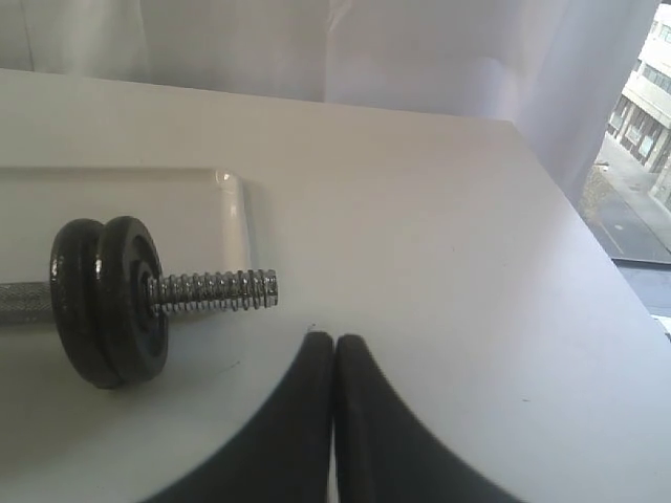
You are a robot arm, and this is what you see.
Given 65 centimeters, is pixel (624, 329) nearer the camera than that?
yes
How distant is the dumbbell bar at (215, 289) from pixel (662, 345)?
32.9 centimeters
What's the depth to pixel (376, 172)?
56.9 centimeters
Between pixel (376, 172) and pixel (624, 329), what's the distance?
28.1 centimeters
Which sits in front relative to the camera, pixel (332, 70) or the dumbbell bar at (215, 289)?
the dumbbell bar at (215, 289)
